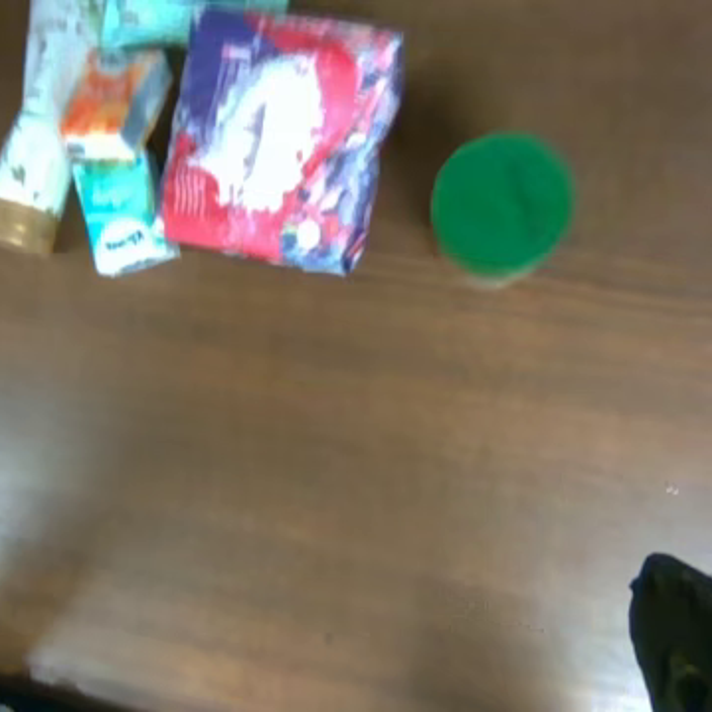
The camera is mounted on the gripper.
For alignment with the Pantene tube, what lateral step should the arm take, in cm? Just the number. Positive means left. 17.9
The green packet at (115, 186) closer than 16 cm to the fingertips? No
